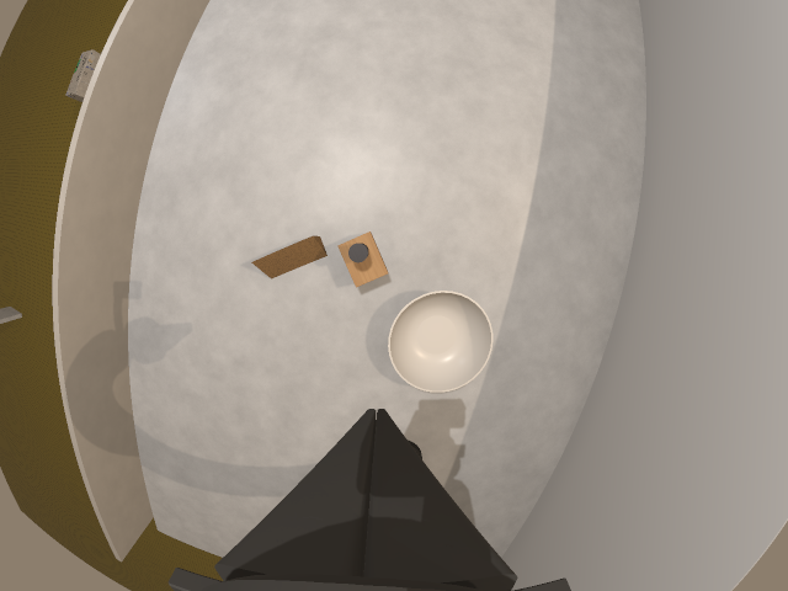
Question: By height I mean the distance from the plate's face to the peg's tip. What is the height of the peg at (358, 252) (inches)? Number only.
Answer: 1.7

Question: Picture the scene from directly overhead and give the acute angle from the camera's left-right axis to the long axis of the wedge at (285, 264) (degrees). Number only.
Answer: 20

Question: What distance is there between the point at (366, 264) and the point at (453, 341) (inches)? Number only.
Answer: 8.0

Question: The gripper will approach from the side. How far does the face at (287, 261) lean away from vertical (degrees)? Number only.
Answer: 30

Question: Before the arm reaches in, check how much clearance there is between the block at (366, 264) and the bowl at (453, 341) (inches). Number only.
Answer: 2.1

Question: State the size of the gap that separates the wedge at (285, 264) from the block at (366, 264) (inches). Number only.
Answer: 1.1

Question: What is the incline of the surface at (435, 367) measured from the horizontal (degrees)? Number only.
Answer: 40

